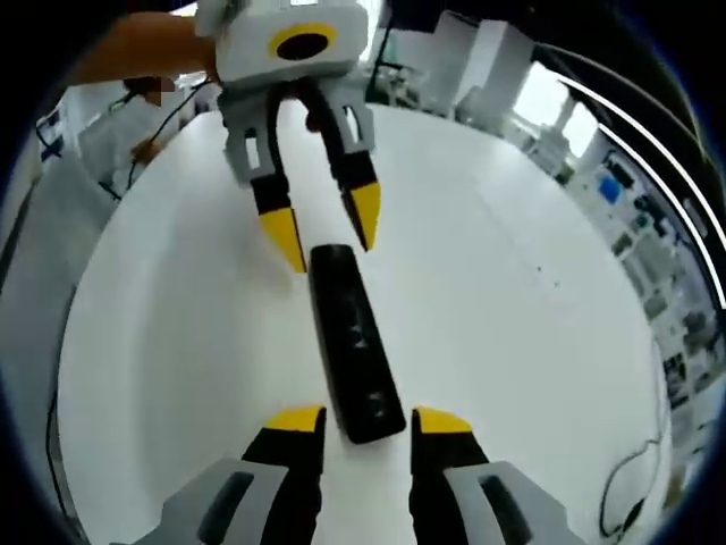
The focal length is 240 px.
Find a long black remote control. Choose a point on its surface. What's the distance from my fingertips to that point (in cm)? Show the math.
Where the fingertips would meet: at (385, 388), depth ≈ 12.8 cm
Long black remote control: at (364, 392), depth ≈ 14.1 cm
Forward = object depth - fingertip depth = 14.1 - 12.8 = 1.3 cm
Right of the fingertips ≈ -1.2 cm
Down from the fingertips ≈ 0.8 cm
Total distance = √(forward² + right² + down²) = √(1.3² + (-1.2)² + 0.8²) = 1.9 cm
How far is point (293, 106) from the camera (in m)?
0.481
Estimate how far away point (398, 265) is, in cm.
22.4
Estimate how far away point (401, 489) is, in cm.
12.0
